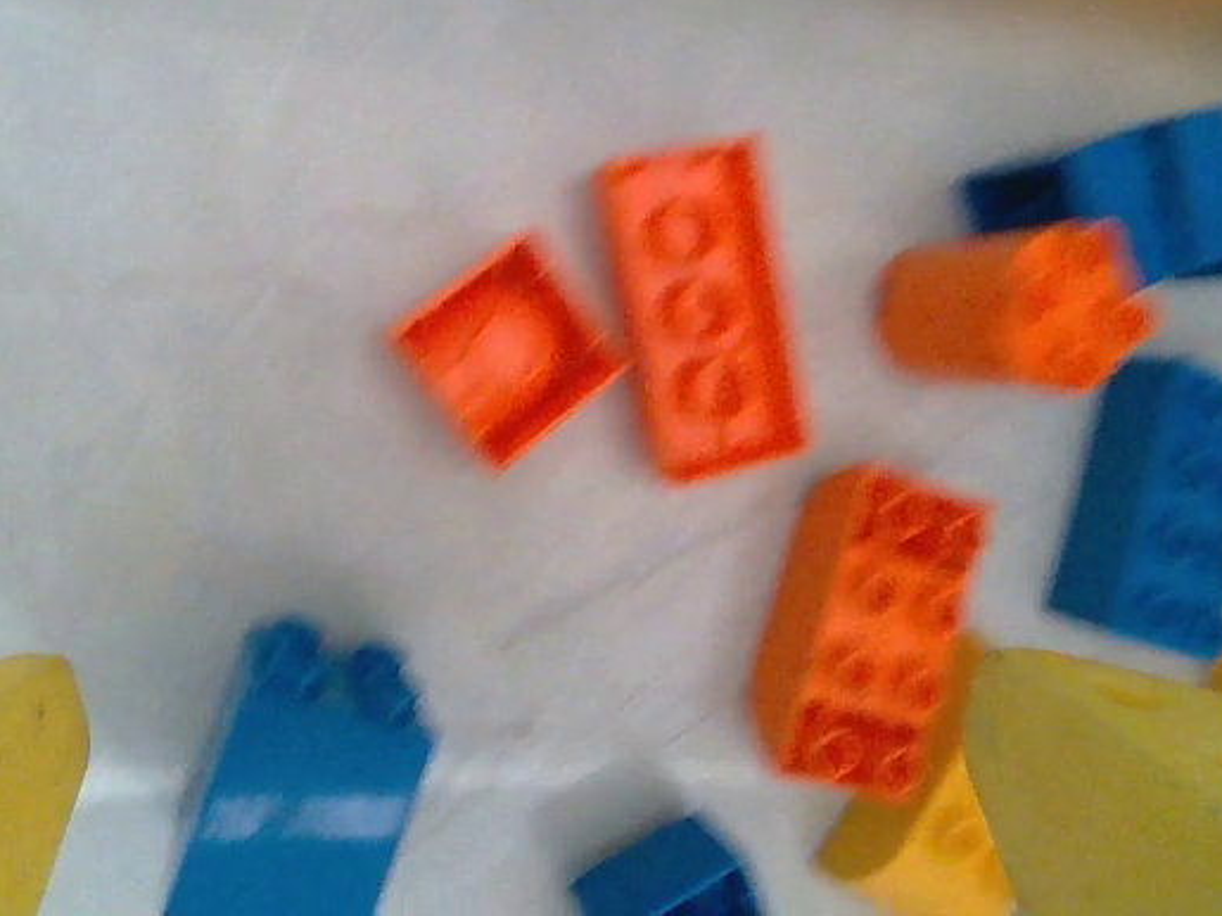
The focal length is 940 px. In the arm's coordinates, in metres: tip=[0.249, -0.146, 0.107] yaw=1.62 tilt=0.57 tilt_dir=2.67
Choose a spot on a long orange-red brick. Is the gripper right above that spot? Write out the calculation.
Long orange-red brick: at (701, 309)
Spot straight below the gripper: (378, 549)
Error right in the image ~ 0.062 m
Error up in the image ~ 0.046 m
Image right, in the arm's axes = (cos(yaw), sin(yaw)) = (cos(1.62), sin(1.62)) = (-0.049, 0.999)
Image up, in the arm's axes = (-sin(yaw), cos(yaw)) = (-0.999, -0.049)
Move = error right * image right + error up * image up = 0.062 * (-0.049, 0.999) + 0.046 * (-0.999, -0.049) = (-0.049, 0.060) m
New position = tip + move = (0.249, -0.146) + (-0.049, 0.060) = (0.200, -0.086) m
Distance to move = sqrt((-0.049)**2 + 0.060**2) = 0.077 m
Lined up (within 0.02 m)? 0.077 >= 0.02, so no
